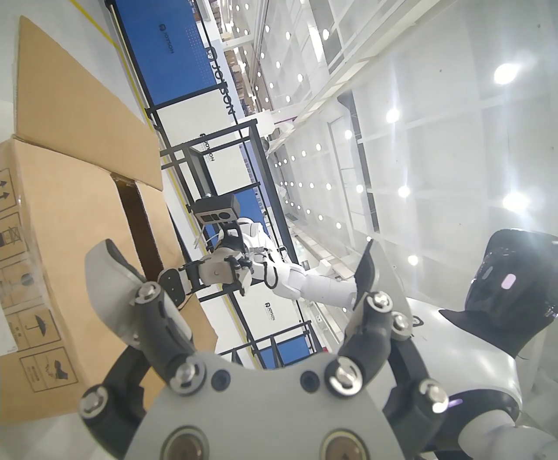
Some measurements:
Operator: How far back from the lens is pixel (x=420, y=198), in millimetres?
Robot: That's 4559 mm.
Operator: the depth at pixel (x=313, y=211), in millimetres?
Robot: Close to 7511 mm.
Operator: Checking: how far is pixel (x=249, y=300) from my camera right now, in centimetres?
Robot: Its depth is about 346 cm.
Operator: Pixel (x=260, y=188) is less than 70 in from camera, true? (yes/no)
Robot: no
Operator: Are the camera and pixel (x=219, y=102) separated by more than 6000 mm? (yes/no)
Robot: no
